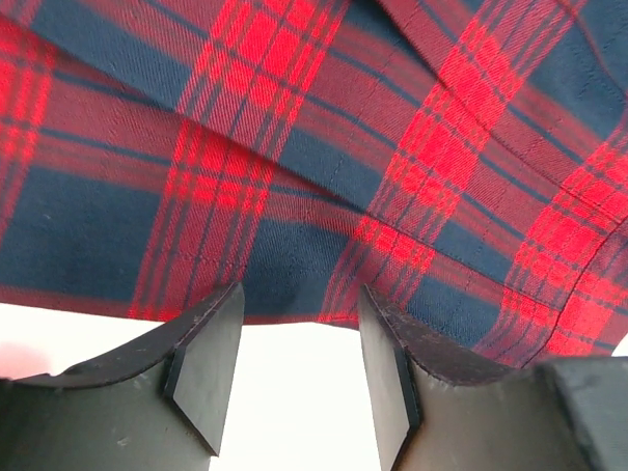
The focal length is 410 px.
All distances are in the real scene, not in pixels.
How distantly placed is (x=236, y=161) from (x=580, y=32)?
0.491 feet

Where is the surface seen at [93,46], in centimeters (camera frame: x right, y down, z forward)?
(-7.0, -6.0, 13.0)

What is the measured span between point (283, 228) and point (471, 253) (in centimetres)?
8.7

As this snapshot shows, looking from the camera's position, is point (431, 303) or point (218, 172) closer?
point (218, 172)

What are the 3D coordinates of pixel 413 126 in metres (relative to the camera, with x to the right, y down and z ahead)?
(0.039, -0.043, 0.161)

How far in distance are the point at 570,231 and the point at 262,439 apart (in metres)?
0.191

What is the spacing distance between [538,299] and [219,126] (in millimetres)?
171

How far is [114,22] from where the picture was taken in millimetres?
129

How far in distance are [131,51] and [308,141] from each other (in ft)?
0.213

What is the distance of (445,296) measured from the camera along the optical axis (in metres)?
0.183

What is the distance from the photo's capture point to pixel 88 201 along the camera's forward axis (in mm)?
143

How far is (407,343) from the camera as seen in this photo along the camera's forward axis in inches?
3.70

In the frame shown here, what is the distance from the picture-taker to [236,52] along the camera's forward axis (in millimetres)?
138

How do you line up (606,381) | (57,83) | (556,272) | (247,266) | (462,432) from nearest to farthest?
(606,381) → (462,432) → (57,83) → (247,266) → (556,272)

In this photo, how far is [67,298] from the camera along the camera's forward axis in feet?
0.479

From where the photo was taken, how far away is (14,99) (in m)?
0.132

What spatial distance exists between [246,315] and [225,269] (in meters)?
0.022

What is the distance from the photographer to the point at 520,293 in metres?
0.198

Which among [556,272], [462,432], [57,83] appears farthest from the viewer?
[556,272]

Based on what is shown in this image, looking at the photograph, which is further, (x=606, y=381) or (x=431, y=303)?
(x=431, y=303)

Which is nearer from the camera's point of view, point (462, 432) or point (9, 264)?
point (462, 432)

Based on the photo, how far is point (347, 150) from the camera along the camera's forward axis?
156mm

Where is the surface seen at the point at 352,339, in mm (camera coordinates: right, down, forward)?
(19, 52, 200)
